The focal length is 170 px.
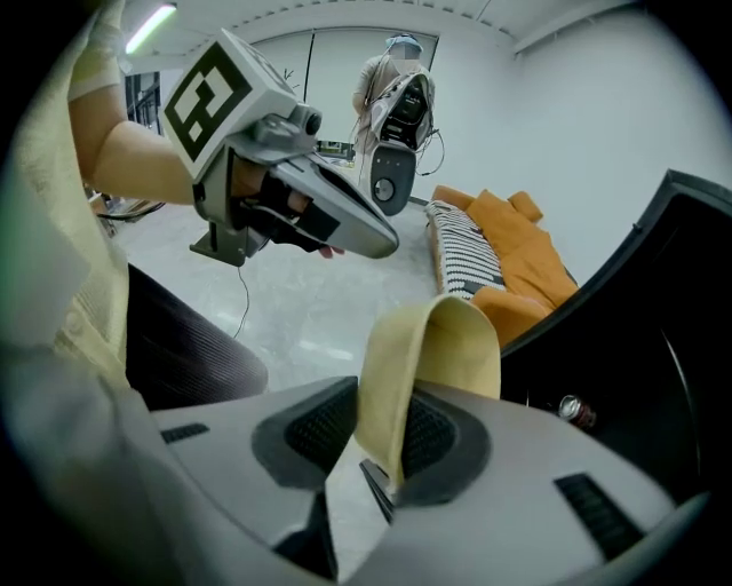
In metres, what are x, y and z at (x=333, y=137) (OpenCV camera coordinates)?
(-0.546, -2.289, 2.061)

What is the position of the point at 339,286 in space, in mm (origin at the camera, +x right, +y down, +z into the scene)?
(-202, -22, 1120)

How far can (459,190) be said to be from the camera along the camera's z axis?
1617mm

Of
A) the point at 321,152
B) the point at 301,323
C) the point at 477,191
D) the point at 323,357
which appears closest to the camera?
the point at 323,357

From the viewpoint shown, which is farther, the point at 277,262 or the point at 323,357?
the point at 277,262

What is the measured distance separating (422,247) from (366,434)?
67.77 inches

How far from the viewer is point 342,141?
2087mm

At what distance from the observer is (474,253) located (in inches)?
39.80

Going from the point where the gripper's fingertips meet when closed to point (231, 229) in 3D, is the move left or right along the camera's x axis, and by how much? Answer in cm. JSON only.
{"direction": "left", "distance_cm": 9.1}

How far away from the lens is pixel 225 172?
0.219 ft

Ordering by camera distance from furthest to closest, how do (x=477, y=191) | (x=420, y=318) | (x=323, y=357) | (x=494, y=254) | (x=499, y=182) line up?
(x=477, y=191) > (x=499, y=182) > (x=494, y=254) > (x=323, y=357) > (x=420, y=318)

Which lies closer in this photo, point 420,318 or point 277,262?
point 420,318

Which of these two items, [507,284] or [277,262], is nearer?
[507,284]

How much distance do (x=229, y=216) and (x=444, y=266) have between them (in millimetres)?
1001

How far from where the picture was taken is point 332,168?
0.129m

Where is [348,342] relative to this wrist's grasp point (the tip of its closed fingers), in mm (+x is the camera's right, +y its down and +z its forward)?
(-106, 224, 771)

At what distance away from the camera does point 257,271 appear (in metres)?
1.077

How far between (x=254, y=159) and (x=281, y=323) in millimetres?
941

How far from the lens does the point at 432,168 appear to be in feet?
6.321

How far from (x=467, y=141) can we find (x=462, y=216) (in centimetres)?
110.6

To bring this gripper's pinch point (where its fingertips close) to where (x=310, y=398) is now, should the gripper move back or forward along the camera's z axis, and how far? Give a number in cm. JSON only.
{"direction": "back", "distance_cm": 3.6}

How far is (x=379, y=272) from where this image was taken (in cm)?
127.7

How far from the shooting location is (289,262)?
3.895 feet

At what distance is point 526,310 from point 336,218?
75.0cm

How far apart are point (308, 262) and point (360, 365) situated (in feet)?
2.677

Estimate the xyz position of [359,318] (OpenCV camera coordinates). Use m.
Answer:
(-0.058, 0.167, 0.990)

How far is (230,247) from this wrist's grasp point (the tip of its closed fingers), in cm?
14.1
